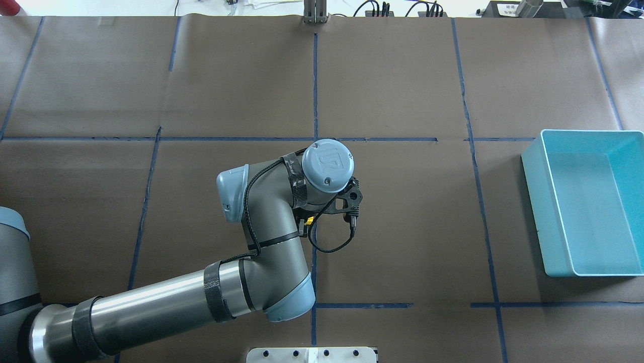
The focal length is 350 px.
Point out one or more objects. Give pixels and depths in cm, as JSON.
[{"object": "red cylinder bottle", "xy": [7, 7], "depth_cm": 114.1}, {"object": "aluminium frame post", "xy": [309, 8], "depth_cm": 98.4}]
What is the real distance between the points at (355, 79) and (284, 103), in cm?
20.9
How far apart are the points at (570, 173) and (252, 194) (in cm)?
80.1
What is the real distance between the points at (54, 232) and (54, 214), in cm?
4.5
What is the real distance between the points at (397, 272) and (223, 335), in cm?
39.6
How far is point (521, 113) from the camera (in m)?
0.933
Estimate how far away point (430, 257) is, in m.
0.795
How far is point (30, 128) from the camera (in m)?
0.897
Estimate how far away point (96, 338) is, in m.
0.445
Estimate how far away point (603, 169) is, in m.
0.871
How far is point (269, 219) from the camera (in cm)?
48.0
